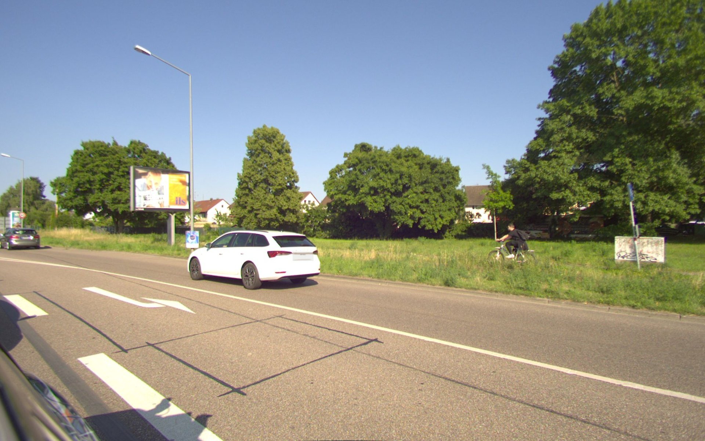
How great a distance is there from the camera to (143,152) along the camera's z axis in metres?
59.9

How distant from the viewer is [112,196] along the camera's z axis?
60764 millimetres

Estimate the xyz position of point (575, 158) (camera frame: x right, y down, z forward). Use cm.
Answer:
(1959, -501, 3143)

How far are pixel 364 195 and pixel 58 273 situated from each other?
2639 cm

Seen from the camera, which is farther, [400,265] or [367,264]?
[367,264]

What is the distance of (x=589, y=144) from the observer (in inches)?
1338

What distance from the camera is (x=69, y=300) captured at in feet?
25.2

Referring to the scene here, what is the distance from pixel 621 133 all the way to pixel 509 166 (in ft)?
28.8

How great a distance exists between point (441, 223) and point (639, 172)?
1583 cm

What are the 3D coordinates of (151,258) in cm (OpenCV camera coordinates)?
(-1058, 205, 1978)

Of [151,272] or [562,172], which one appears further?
[562,172]

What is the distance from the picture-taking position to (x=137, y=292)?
339 inches

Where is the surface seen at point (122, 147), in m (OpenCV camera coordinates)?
(-37.52, -11.54, 61.11)

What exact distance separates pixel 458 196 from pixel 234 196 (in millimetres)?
28291

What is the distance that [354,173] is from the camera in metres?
37.3

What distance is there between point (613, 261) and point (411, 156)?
26.3 metres

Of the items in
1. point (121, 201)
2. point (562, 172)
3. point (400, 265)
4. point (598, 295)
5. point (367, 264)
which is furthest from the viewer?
point (121, 201)

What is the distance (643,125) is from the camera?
95.5ft

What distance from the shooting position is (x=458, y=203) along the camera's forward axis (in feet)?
126

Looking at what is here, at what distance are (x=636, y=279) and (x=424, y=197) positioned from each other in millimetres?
28900

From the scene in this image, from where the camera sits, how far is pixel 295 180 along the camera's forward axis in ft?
165

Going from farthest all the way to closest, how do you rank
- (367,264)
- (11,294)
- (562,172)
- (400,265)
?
(562,172), (367,264), (400,265), (11,294)
